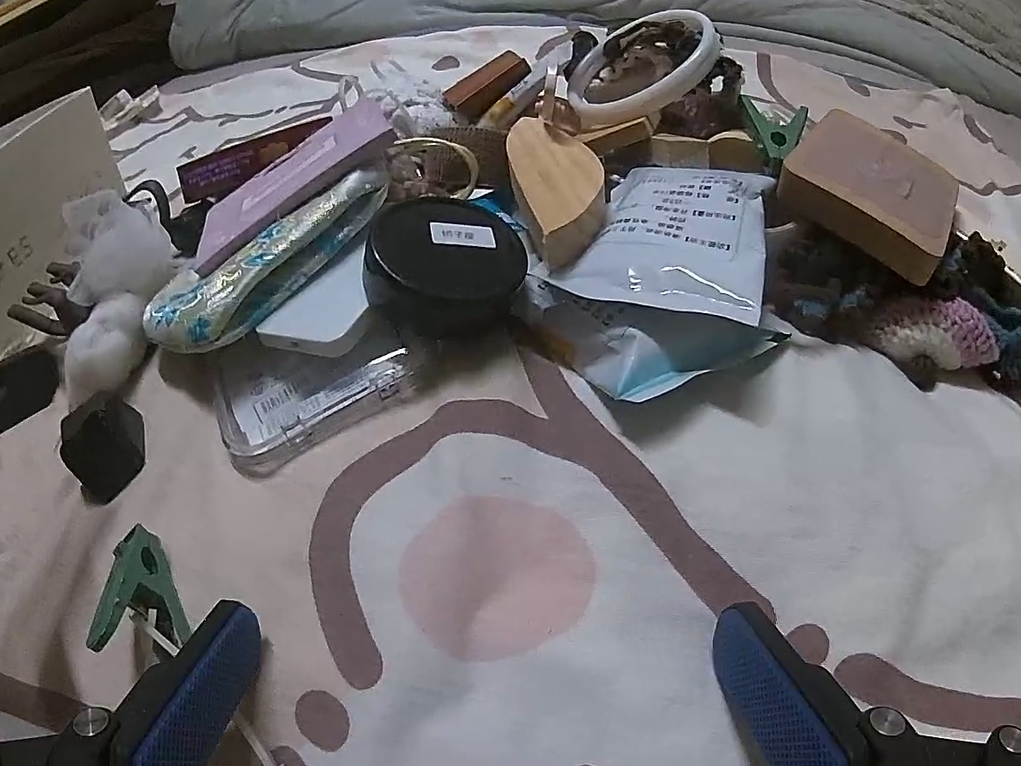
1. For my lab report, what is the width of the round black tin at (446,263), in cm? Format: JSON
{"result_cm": 4.6}
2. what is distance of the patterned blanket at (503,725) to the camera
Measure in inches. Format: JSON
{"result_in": 3.9}
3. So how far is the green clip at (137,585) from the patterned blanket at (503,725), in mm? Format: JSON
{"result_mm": 92}
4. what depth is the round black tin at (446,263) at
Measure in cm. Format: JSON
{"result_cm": 14.6}
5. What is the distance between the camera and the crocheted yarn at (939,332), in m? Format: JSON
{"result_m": 0.129}
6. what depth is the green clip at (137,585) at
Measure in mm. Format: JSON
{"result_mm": 108}
